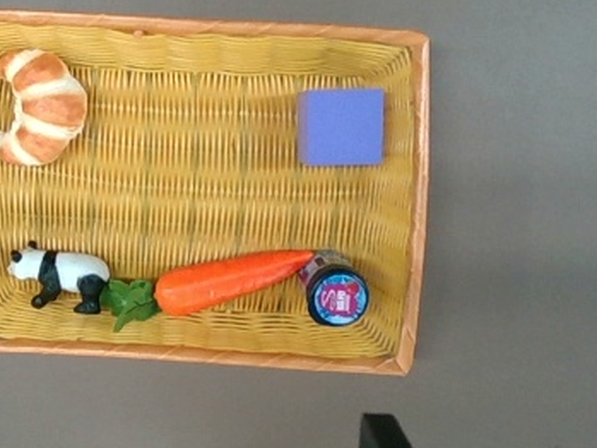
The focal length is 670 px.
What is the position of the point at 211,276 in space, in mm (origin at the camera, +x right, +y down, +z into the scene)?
(-77, 45, 579)

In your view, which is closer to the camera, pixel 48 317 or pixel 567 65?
pixel 48 317

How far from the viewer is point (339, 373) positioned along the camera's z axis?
0.639 m

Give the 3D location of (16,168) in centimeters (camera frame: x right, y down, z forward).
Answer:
(-25.5, -5.0, 57.0)

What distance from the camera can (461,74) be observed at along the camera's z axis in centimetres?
61.1

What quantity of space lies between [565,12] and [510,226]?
0.195 meters

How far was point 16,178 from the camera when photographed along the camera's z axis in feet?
1.870

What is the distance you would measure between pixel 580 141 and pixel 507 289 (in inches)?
5.89

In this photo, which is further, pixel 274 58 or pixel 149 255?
pixel 149 255

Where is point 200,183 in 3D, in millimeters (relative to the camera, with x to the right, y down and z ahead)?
(-89, -37, 593)

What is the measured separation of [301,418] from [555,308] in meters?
0.257

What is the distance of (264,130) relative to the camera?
0.592 meters

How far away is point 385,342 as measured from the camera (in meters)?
0.587

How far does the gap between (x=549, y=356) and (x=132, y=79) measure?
0.464 meters

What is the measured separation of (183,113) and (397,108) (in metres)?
0.184

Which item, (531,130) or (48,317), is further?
(531,130)

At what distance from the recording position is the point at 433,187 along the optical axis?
2.046 ft

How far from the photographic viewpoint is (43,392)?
0.607 meters

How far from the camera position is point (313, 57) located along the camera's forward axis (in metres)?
0.560

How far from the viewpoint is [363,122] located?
539 millimetres

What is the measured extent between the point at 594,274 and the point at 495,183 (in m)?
0.128
